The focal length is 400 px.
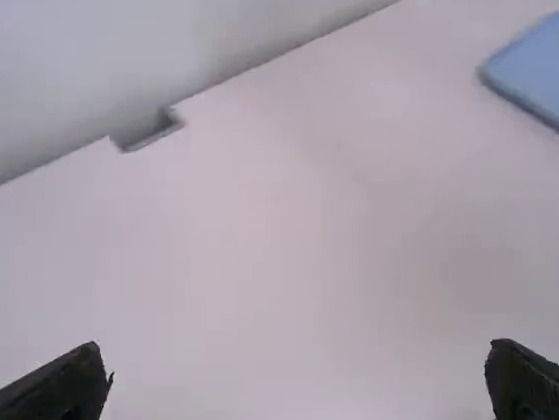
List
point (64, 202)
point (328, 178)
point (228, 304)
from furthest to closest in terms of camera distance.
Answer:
point (328, 178), point (64, 202), point (228, 304)

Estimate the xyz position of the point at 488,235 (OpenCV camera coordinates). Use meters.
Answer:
(0.187, 0.023, 0.344)

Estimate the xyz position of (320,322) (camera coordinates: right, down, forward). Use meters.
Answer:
(0.030, 0.082, 0.284)

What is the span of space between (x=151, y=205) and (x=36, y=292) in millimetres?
102

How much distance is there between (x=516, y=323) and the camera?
0.30 metres

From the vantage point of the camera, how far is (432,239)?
336 millimetres

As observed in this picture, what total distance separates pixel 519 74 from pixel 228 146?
0.39 m

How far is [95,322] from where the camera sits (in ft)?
0.89

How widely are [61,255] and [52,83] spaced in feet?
0.47

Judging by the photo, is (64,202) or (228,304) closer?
(228,304)

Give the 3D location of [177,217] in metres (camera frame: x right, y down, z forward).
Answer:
(-0.083, 0.006, 0.325)

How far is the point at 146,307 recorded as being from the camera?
0.917ft

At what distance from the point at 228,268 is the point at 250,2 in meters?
0.28

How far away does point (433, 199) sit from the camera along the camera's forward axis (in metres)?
0.36

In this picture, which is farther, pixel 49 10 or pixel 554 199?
pixel 554 199

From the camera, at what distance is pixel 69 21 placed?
310 mm

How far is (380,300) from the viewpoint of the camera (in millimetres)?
298

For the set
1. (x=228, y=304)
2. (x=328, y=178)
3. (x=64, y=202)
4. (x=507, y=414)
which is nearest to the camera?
(x=507, y=414)

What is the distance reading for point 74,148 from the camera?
0.38 metres

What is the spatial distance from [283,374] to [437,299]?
13.5 centimetres

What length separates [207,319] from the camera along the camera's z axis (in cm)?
27.8

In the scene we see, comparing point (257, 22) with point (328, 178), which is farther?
point (257, 22)

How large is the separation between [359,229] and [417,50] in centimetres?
30.2
